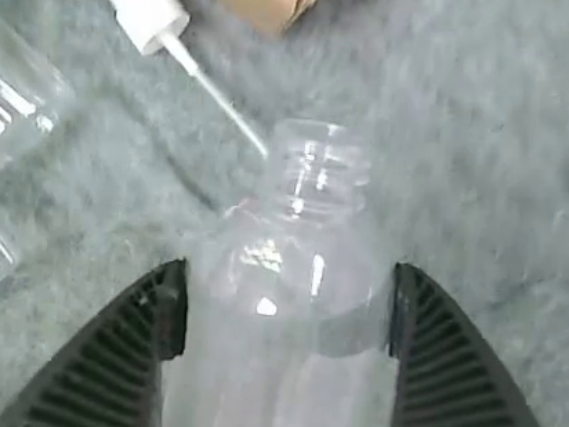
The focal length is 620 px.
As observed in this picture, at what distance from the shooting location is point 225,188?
0.825 feet

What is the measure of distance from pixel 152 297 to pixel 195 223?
0.434 feet

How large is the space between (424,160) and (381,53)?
49mm

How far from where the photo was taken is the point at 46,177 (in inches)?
9.52

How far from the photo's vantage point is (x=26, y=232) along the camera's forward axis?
0.24 metres

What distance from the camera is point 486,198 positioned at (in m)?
0.27

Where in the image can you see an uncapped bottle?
[304,212]

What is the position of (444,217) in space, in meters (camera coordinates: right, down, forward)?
(0.068, 0.002, 0.264)

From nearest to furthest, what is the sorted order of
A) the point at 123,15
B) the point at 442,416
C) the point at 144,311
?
the point at 442,416 → the point at 144,311 → the point at 123,15

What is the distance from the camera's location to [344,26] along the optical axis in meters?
0.25

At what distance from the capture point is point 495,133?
264mm

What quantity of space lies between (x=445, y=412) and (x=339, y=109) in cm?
17.8

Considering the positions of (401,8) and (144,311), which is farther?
(401,8)

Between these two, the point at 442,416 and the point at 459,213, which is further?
the point at 459,213

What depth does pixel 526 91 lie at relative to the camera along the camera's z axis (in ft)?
0.87

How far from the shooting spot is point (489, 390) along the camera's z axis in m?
0.10

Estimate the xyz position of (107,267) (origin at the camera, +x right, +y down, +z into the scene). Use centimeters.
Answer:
(-6.9, 2.1, 24.7)

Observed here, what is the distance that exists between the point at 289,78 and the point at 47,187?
10.4 centimetres
